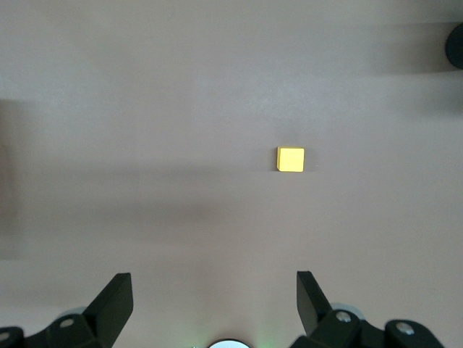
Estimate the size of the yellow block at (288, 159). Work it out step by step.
Actual size ≈ 5.5 cm
Edges: (277, 159), (303, 159)
Size in pixels = 303 − 277 = 26 px
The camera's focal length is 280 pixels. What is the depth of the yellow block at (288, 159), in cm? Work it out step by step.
Distance = focal length × actual size ÷ size in pixels = 280 × 5.5 ÷ 26 = 59.2 cm
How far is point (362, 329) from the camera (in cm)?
10.0
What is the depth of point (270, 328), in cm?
71.4
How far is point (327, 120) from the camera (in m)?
0.620
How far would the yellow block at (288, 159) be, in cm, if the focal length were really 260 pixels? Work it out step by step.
Distance = focal length × actual size ÷ size in pixels = 260 × 5.5 ÷ 26 = 55.0 cm
